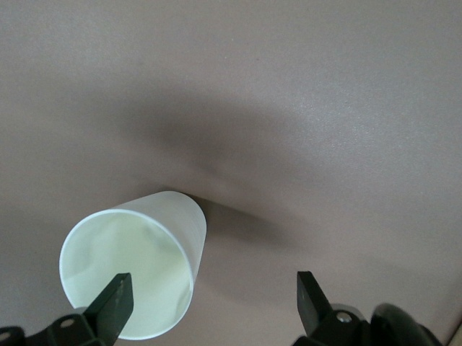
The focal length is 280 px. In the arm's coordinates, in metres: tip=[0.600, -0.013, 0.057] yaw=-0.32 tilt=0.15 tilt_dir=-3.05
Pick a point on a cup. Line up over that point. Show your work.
Cup: at (138, 274)
Going straight down, the gripper lands at: (227, 237)
Error right in the picture ~ -0.059 m
Error up in the picture ~ -0.014 m
Picture right, in the arm's axes = (cos(yaw), sin(yaw)) = (cos(-0.32), sin(-0.32)) = (0.949, -0.315)
Picture up, in the arm's axes = (-sin(yaw), cos(yaw)) = (0.315, 0.949)
Move = error right * picture right + error up * picture up = -0.059 * (0.949, -0.315) + (-0.014) * (0.315, 0.949) = (-0.060, 0.005) m
New position = tip + move = (0.600, -0.013) + (-0.060, 0.005) = (0.540, -0.008) m
Length of the move = sqrt((-0.060)**2 + 0.005**2) = 0.060 m
Already lined up (within 0.02 m)? 0.060 >= 0.02, so no
